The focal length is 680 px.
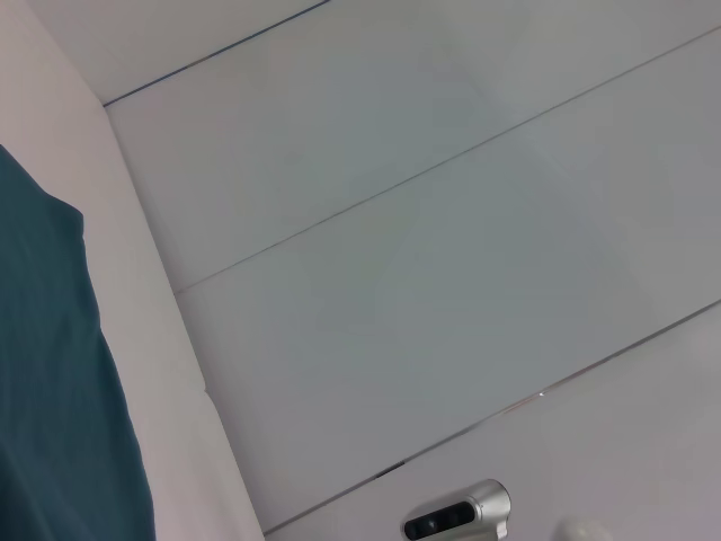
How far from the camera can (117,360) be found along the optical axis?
0.658 m

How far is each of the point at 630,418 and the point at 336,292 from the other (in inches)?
17.21

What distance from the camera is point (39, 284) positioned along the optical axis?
56.0cm

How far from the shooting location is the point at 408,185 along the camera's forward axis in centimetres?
108.0

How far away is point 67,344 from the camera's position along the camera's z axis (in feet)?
1.809

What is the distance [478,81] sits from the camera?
1133mm

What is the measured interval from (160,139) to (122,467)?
0.773 m

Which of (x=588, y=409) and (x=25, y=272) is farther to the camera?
(x=588, y=409)

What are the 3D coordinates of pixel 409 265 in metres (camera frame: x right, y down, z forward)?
(0.085, -0.015, 1.029)

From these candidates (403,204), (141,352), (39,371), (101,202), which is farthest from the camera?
(403,204)

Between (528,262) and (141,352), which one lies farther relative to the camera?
(528,262)

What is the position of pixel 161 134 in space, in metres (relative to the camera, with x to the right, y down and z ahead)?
(-0.328, -0.242, 1.185)

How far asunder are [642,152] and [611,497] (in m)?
0.507

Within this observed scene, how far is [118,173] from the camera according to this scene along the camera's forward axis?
3.564 feet

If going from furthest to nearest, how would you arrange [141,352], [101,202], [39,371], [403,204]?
[403,204], [101,202], [141,352], [39,371]

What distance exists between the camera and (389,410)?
95.0 cm

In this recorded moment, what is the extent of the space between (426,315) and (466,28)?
51.8 cm

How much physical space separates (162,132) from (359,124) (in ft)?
1.123

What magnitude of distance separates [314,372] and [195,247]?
29.0 centimetres

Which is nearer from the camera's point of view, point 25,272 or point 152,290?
point 25,272

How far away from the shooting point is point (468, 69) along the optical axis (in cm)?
114.4

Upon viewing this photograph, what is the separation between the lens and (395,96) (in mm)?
1144

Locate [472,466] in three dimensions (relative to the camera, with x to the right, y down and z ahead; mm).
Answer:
(157, 251, 907)
